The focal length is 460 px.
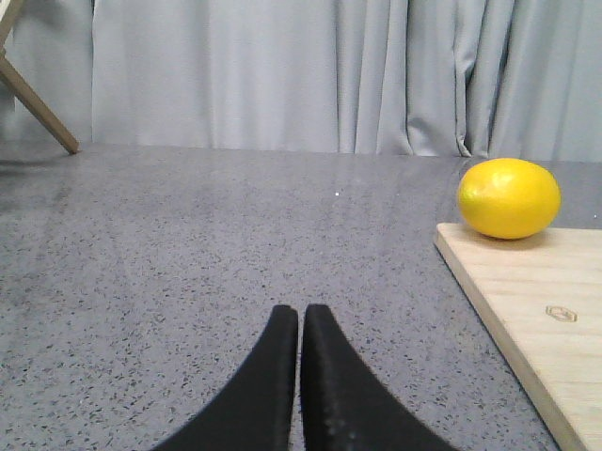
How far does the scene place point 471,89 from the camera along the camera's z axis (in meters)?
0.689

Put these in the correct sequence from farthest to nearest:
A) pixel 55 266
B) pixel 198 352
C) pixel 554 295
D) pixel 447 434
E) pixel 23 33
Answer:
pixel 23 33 > pixel 55 266 > pixel 554 295 > pixel 198 352 > pixel 447 434

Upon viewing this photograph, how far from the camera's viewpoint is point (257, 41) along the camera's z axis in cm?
67.2

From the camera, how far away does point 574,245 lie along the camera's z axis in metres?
0.377

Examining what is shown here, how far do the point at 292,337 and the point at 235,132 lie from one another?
0.650m

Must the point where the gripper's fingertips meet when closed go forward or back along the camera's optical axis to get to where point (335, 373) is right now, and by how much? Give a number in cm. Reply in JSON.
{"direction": "back", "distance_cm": 3.5}

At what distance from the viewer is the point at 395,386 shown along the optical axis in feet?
0.802

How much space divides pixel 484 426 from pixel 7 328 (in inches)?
10.59

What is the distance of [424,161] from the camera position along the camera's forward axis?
2.273ft

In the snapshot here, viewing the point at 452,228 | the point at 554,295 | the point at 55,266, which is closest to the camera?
the point at 554,295

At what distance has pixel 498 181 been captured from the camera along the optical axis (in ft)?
1.151

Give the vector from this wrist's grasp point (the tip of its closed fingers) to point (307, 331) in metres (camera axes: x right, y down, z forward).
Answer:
(0.002, -0.007, -0.019)

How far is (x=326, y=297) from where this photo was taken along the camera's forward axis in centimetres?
32.3

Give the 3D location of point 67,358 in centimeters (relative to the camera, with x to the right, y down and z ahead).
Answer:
(-12.8, 8.3, 25.5)

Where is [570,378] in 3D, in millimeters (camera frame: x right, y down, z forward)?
(131, 83, 228)

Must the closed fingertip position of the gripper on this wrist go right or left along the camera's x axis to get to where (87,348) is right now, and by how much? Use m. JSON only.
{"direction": "left", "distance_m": 0.120}

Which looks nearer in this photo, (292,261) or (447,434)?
(447,434)

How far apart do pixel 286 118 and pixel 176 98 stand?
166mm

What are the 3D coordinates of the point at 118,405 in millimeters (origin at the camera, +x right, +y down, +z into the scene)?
(-88, 96, 226)

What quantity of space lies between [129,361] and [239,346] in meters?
0.060

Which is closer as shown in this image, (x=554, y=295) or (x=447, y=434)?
(x=447, y=434)

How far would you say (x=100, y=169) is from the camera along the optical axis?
58.9 cm

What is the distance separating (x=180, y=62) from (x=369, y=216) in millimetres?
385

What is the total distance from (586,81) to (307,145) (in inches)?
17.22

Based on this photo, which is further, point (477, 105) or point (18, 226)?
point (477, 105)

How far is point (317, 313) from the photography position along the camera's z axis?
106 mm

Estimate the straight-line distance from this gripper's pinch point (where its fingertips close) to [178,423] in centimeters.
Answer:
13.4
